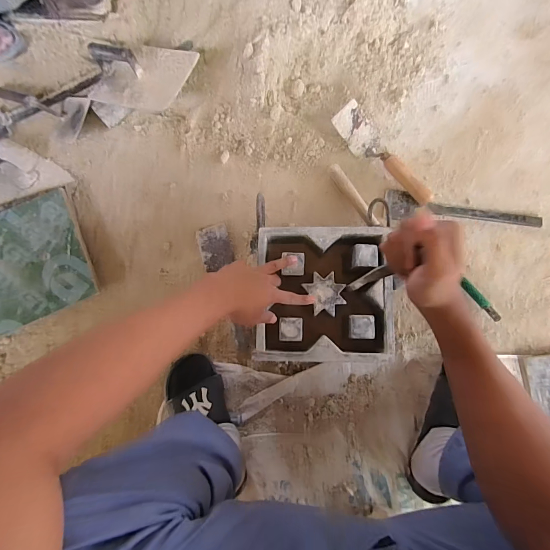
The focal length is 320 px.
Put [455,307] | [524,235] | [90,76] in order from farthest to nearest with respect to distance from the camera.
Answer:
1. [90,76]
2. [524,235]
3. [455,307]

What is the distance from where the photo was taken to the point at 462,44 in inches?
28.83

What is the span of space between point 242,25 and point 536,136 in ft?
2.254

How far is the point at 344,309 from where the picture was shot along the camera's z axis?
614mm

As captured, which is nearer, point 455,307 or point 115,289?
point 455,307

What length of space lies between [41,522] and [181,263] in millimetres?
552

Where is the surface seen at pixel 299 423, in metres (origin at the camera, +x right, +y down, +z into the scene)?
(0.049, 0.297, 0.633)

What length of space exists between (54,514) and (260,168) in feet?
2.154

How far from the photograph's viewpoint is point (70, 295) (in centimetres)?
65.7

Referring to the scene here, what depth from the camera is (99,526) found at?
0.221 meters

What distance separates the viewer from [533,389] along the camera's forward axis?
2.002 feet

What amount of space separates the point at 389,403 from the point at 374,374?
0.064m

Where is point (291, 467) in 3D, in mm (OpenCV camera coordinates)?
(34, 384, 629)

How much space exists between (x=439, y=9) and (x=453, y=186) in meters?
0.449

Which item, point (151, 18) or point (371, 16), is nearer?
point (371, 16)

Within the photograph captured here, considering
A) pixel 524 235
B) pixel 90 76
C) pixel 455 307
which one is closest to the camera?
pixel 455 307

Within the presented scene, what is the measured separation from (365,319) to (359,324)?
0.013 m

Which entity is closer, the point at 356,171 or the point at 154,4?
the point at 356,171

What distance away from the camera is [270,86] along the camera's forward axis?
0.691 m

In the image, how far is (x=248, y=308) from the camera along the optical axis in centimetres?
42.8

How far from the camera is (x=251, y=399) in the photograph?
25.50 inches

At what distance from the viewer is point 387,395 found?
63.6 centimetres

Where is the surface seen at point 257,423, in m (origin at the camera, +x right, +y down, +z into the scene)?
(-0.036, 0.303, 0.645)
